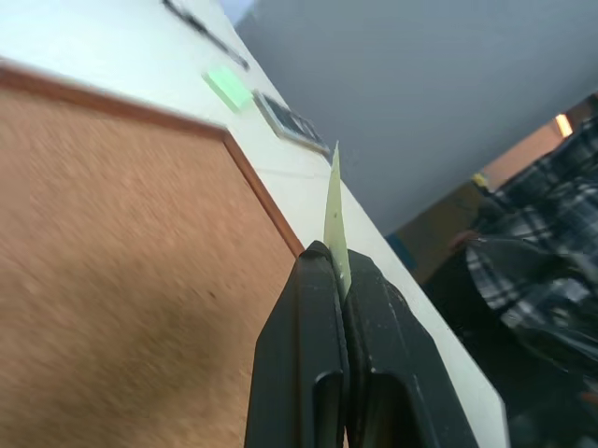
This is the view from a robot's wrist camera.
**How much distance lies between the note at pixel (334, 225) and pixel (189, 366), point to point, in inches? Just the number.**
4.0

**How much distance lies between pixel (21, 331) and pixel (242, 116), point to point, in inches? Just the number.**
13.9

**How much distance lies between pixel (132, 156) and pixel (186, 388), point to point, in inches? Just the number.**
5.2

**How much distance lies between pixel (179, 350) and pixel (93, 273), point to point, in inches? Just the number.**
1.8

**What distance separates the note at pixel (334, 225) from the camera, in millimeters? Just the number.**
91

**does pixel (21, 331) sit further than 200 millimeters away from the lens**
no

